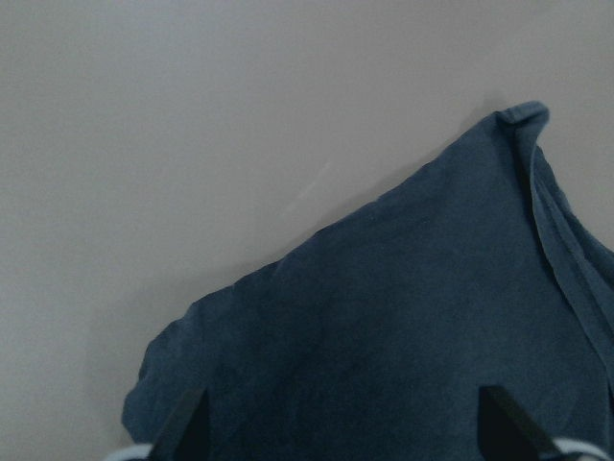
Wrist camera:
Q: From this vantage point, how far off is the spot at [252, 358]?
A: 246 millimeters.
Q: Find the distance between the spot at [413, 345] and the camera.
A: 282 millimeters.
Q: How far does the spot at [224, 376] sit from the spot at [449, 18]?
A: 356 millimeters.
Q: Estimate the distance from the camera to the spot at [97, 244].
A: 221 millimeters.
